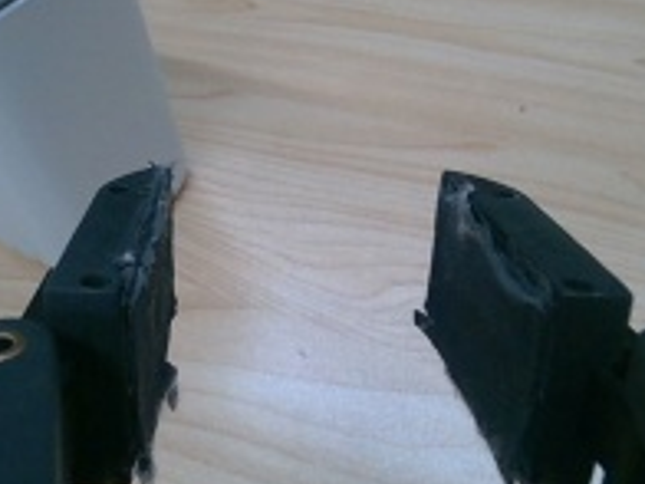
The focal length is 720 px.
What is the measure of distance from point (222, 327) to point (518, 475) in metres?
0.16

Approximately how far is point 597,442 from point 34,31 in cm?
16.3

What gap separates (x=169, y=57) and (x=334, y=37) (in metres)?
0.08

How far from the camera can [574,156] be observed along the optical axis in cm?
26.7

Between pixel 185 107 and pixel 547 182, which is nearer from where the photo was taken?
pixel 547 182

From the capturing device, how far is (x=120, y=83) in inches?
8.60

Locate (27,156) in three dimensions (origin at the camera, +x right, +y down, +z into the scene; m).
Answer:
(-0.088, -0.025, 0.203)

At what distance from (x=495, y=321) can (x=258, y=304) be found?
0.16m

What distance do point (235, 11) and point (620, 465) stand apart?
312 millimetres

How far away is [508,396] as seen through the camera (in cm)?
8.7

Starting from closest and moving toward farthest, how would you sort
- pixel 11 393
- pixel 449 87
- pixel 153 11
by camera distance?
1. pixel 11 393
2. pixel 449 87
3. pixel 153 11

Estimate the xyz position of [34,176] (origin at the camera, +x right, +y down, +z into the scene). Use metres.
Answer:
(-0.088, -0.020, 0.209)

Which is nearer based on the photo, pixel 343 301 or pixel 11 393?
pixel 11 393

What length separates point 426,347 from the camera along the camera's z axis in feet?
0.74

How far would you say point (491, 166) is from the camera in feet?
0.88

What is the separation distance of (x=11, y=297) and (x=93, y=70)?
0.10 m

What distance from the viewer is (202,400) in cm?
22.1

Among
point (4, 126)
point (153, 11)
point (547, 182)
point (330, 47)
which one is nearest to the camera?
point (4, 126)

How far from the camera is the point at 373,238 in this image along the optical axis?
0.832 feet

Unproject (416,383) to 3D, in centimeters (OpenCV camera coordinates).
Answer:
(2.7, 4.2, 21.9)

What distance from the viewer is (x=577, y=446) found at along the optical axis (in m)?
0.08

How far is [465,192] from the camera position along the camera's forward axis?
10.0cm

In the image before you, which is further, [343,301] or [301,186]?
[301,186]
